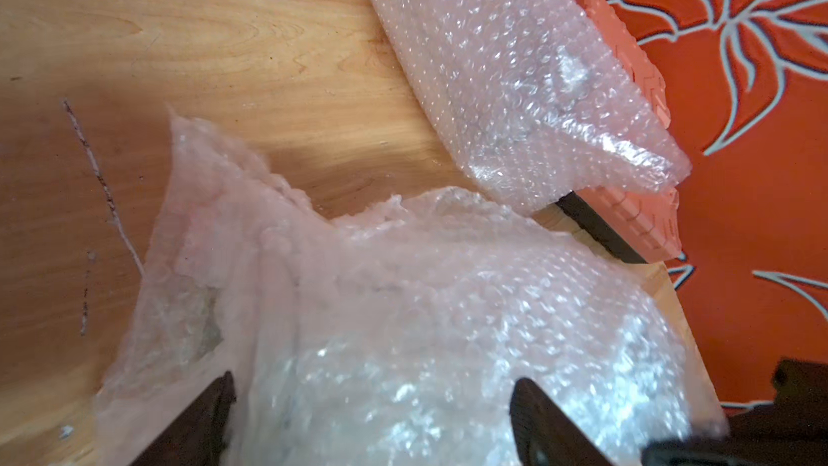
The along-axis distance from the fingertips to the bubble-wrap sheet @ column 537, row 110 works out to 13.6 centimetres.
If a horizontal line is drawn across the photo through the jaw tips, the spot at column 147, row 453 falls below it.
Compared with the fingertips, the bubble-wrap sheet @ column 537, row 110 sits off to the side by 9.3 centimetres right.
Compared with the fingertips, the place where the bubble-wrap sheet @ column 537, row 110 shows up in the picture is higher.
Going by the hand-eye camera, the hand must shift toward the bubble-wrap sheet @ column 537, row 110 up.
